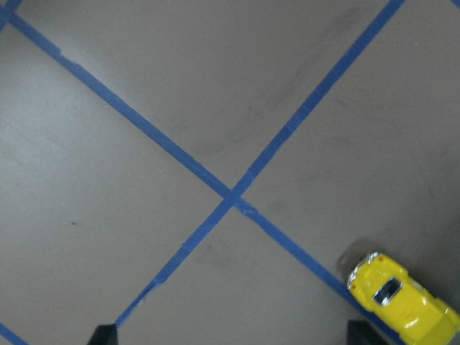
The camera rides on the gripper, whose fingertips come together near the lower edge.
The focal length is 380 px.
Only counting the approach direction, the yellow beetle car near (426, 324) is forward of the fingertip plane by 143 mm.
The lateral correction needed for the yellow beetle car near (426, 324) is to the right.
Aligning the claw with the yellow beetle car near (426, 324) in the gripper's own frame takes 172 mm to the right and 62 mm down.
